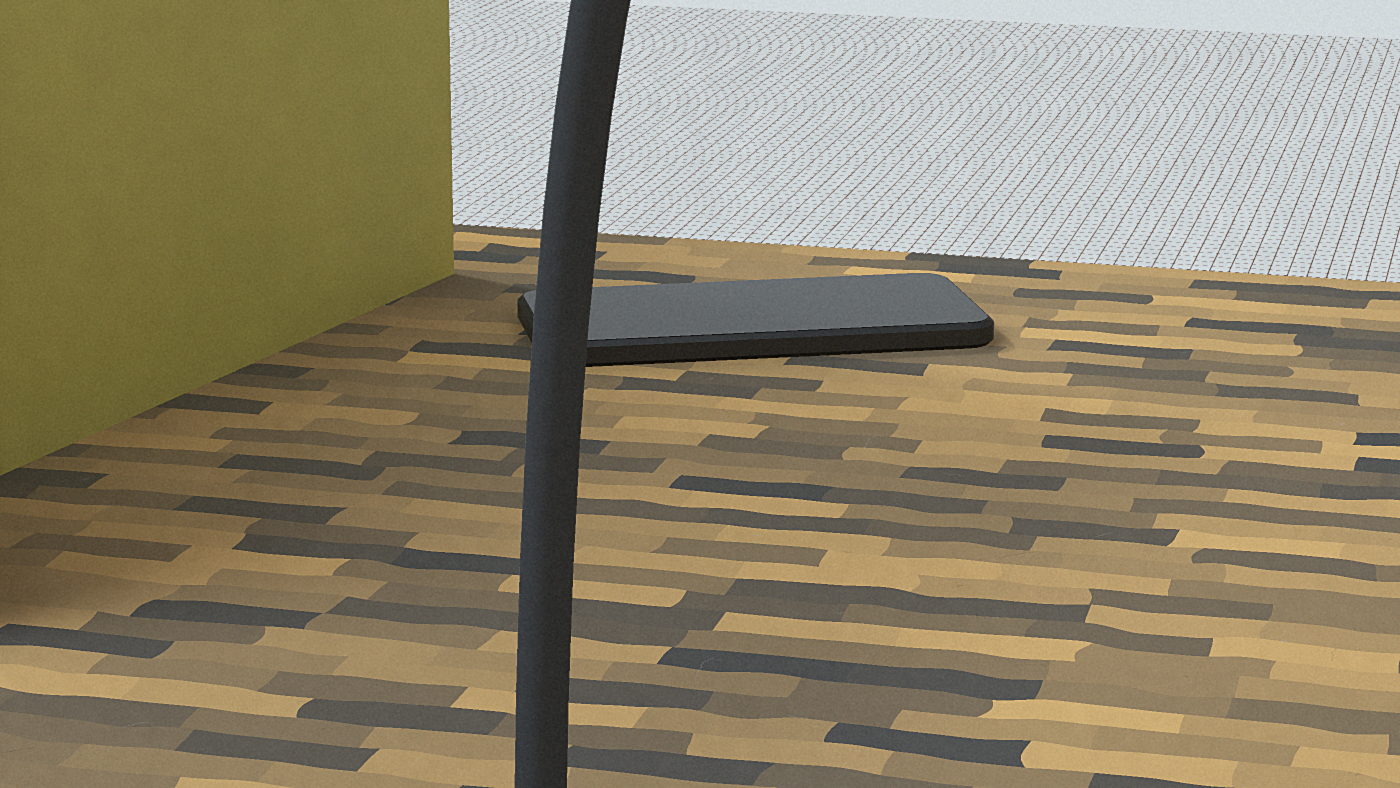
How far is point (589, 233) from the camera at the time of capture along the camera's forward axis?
0.496 meters

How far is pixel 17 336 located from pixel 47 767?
0.222 m

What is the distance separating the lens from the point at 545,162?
4.359 metres

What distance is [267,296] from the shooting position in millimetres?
1006

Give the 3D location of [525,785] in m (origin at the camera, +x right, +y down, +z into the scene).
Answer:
(-0.028, 0.062, 0.530)

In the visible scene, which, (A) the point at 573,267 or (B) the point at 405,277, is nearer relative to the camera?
(A) the point at 573,267

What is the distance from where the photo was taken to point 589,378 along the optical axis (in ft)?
3.239

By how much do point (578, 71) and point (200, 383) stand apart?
0.514m

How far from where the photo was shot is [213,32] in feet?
3.157

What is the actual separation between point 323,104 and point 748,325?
0.482 feet

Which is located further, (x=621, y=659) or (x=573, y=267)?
(x=621, y=659)

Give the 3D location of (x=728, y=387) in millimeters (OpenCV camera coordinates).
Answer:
(8, -2, 978)

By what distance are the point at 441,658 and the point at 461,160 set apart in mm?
3638

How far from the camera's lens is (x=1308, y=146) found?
175.97 inches

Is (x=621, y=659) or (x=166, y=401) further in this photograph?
(x=166, y=401)

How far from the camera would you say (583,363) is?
506mm

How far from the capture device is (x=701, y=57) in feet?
16.760
